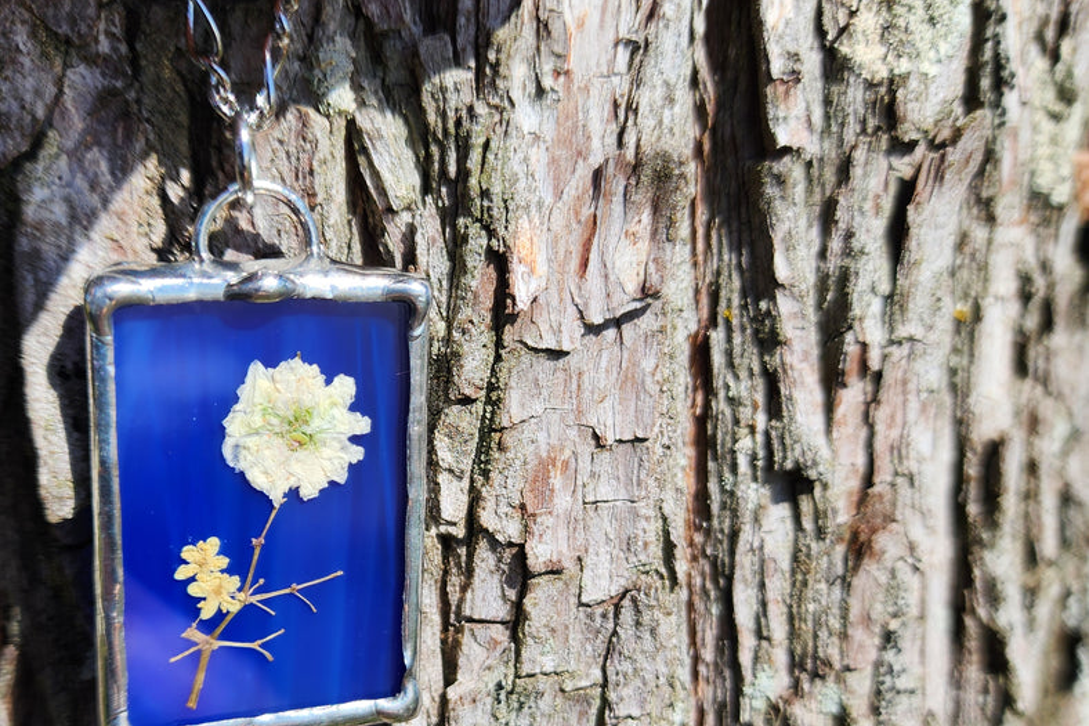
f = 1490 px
- how far is the pressed white flower at x=293, y=429 from the stained glass pendant at x=256, y=494 in real life
- 1.0 centimeters
- From the camera, how far is the metal hanging loop at x=241, y=197?
- 18.6 centimeters
- distance camera the surface at x=636, y=671
- 20.9 centimeters
- At what distance from the camera does the pressed white flower at x=293, y=429 appear?
- 18.8 centimeters
- Find the distance between the dried flower stem at x=246, y=595 and the camera.
- 19.1 centimeters
- How far back from the lens is the stained glass pendant at x=256, y=494?
- 18.9 centimeters
- From the viewpoint of this shot, is the blue glass panel at x=225, y=508 under 9.3 centimeters away? Yes or no?
- no
- Is the silver chain at x=272, y=40 less than 8 centimeters away from where the picture was taken? Yes or no?
- no
